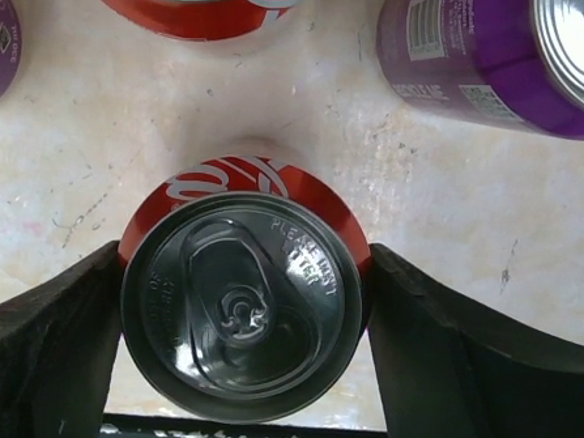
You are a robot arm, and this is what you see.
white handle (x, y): no white handle in this image
beige table position in the image: [170, 132]
